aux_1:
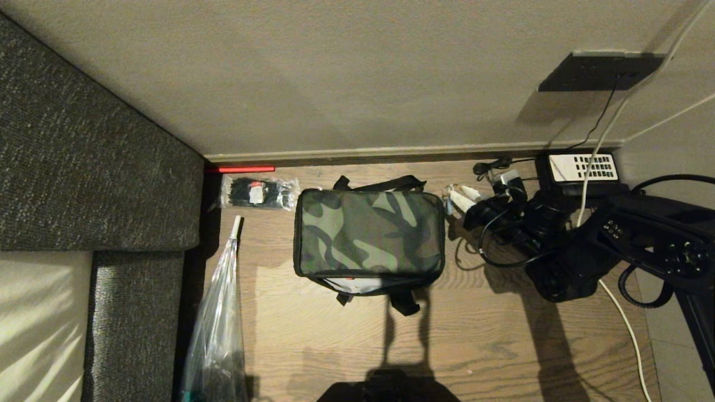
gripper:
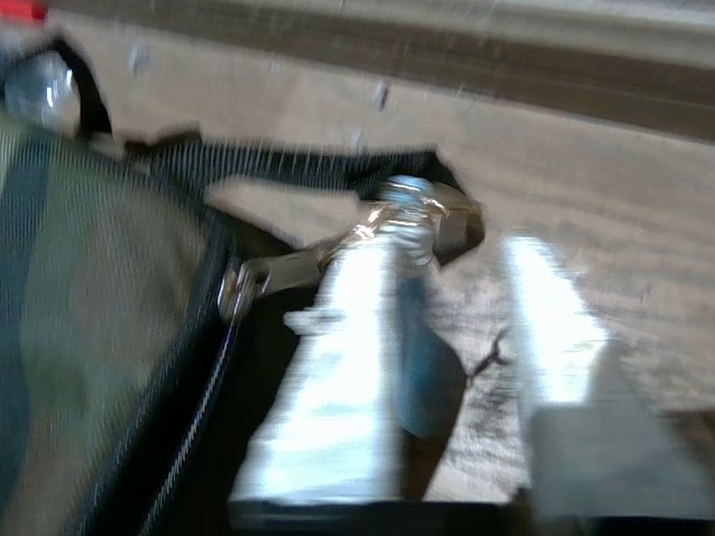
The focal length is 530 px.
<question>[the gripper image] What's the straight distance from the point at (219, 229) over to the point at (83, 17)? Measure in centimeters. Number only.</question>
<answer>44.9</answer>
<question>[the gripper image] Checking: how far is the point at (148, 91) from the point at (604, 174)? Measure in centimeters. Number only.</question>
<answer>34.9</answer>
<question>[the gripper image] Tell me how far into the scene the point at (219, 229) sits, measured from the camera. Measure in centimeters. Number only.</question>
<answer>13.9</answer>
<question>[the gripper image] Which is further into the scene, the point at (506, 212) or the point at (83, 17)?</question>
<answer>point at (83, 17)</answer>
